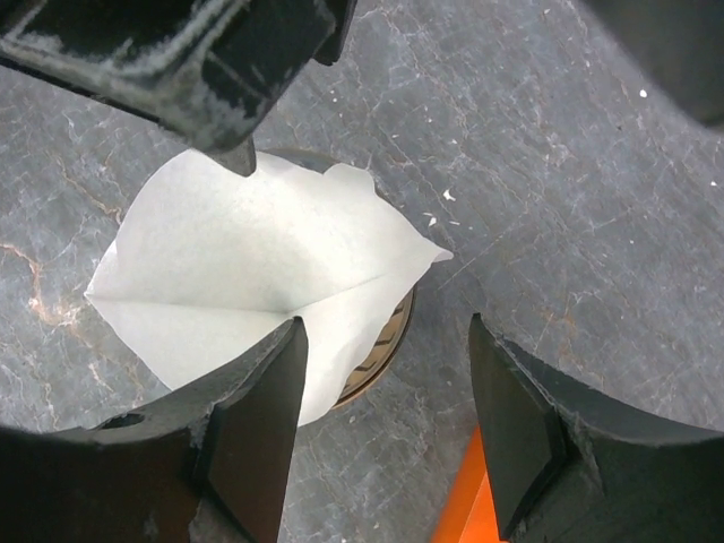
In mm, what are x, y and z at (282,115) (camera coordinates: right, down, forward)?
(-61, -122, 386)

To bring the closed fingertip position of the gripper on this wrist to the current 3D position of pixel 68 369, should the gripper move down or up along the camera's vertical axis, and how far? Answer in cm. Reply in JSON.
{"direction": "down", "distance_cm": 4.9}

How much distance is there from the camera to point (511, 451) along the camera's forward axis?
0.096 m

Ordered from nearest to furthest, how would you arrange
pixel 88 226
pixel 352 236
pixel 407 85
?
1. pixel 352 236
2. pixel 88 226
3. pixel 407 85

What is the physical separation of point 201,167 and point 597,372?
1.054ft

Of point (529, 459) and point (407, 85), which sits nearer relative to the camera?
point (529, 459)

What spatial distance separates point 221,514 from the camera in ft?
0.253

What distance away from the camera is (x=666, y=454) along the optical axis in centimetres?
4.2

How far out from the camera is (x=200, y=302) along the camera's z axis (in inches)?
7.70

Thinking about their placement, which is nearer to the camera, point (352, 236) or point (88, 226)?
point (352, 236)

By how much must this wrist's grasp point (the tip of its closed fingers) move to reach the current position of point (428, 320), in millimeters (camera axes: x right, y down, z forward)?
(42, 19, 212)

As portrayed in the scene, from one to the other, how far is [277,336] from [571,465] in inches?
3.04

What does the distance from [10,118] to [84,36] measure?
15.45 inches

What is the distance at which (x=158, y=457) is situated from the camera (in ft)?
0.188

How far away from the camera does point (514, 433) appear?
0.311ft

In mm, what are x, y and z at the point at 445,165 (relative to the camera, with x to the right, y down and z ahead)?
(67, -84, 386)

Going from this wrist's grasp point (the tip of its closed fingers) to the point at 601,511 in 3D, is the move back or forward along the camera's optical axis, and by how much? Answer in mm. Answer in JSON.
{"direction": "back", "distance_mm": 92}

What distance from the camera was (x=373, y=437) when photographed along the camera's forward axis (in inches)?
13.55

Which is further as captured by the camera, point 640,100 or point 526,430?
point 640,100

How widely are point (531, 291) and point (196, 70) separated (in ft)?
1.162

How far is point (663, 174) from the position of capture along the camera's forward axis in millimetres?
395

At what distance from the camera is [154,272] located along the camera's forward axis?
0.590ft

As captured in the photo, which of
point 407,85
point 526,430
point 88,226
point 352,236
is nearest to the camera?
point 526,430

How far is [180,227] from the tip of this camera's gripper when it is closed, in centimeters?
8.5

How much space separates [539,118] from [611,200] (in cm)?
9.1

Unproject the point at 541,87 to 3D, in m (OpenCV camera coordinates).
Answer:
(0.152, -0.156, 0.404)

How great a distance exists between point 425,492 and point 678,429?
30.1cm
